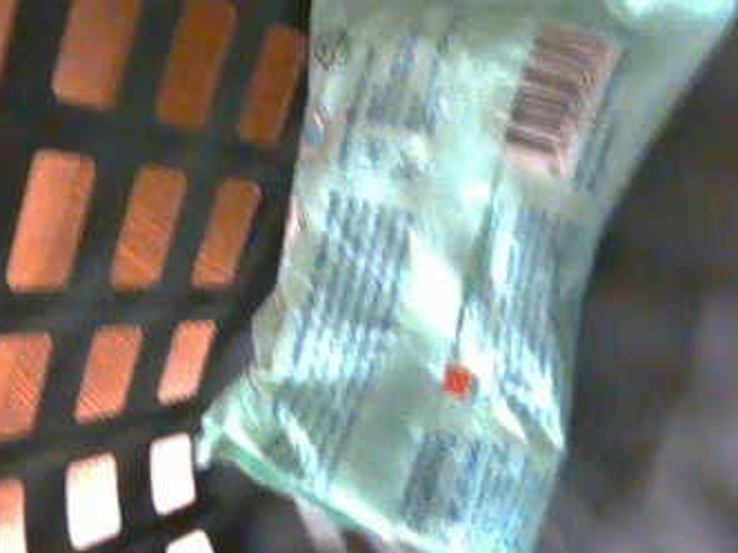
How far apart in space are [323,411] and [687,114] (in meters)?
0.092

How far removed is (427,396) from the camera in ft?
0.451

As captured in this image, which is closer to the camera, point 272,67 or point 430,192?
point 430,192

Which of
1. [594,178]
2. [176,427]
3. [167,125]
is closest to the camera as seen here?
[594,178]

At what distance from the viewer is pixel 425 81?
0.133 m

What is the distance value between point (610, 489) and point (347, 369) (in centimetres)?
6.1

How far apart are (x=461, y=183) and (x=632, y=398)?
5.9cm

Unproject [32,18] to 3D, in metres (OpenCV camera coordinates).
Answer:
(-0.057, -0.043, 0.117)

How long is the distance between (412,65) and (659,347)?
0.244ft

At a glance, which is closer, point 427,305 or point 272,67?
point 427,305

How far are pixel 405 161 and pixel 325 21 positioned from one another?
3.6cm

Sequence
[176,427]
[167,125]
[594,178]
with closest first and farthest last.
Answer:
[594,178], [167,125], [176,427]

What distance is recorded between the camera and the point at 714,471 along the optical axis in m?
0.143

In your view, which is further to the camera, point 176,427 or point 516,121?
point 176,427

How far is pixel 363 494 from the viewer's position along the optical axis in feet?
0.457

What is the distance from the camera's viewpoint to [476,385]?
0.443 feet

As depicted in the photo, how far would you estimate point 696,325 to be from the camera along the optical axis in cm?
14.3

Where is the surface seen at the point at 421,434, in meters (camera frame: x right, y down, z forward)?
(0.010, 0.030, 0.138)

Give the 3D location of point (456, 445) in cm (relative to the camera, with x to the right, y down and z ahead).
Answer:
(1.6, 3.2, 13.8)

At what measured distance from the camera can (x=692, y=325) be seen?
144 millimetres

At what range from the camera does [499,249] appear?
0.428 ft

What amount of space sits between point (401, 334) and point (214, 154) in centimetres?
6.1

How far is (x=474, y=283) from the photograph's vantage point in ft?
0.434
